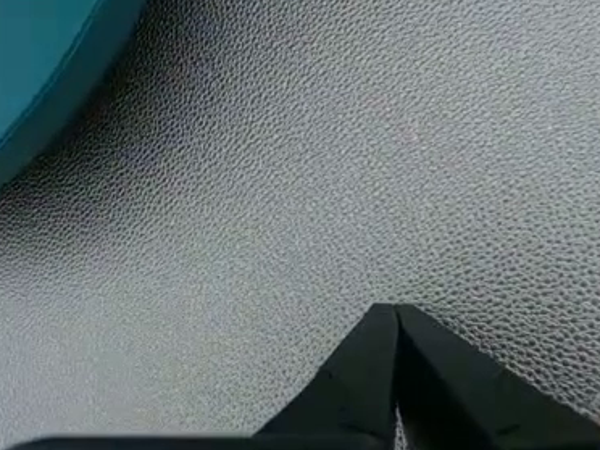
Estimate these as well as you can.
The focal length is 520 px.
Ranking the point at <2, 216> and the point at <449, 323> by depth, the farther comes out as the point at <2, 216>.
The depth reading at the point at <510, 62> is 115 millimetres.
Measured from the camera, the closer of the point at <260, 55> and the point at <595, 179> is the point at <595, 179>.
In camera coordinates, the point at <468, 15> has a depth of 121 millimetres.
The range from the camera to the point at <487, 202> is 112 millimetres.
